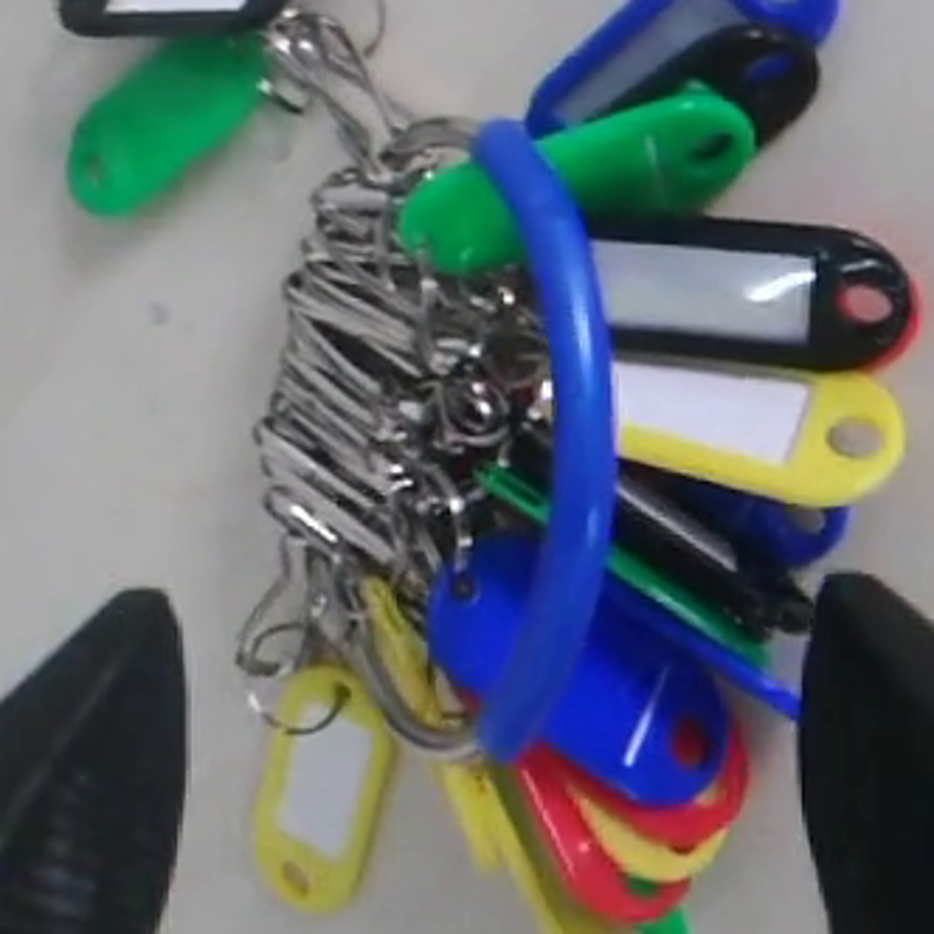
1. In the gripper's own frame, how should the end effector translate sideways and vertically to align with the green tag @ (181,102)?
Left by 5.0 centimetres; up by 2.4 centimetres
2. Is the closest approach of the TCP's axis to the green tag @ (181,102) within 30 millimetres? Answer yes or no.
No
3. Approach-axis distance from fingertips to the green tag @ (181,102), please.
Around 12.7 centimetres
